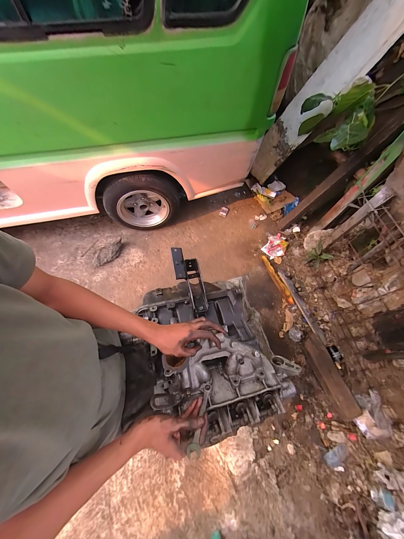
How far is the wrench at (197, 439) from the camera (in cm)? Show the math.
Edges: (210, 385), (190, 459)
True span across the view ≈ 15.9 cm
Span in pixels = √((210 − 190)² + (459 − 385)²) = 77 px
Focal length ≈ 190 px
Distance from the camera = focal length × true span / span in pixels = 190 × 15.9 / 77 = 39.2 cm
